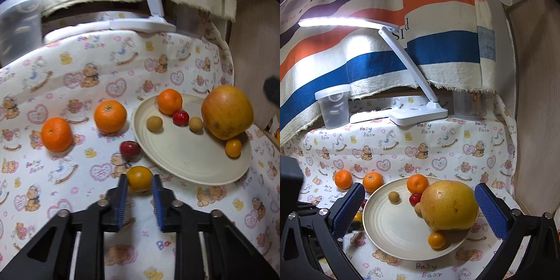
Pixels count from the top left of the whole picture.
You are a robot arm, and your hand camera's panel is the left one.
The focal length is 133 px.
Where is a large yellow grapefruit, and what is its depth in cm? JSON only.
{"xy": [227, 112], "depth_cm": 14.0}
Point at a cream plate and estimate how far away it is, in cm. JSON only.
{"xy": [182, 168], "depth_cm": 15.8}
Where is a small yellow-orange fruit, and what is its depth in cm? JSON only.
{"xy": [139, 178], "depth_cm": 11.1}
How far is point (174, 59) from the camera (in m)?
0.212
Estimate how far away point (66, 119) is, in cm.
18.5
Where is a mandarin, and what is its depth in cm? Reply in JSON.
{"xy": [169, 102], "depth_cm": 20.3}
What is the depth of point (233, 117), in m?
0.137
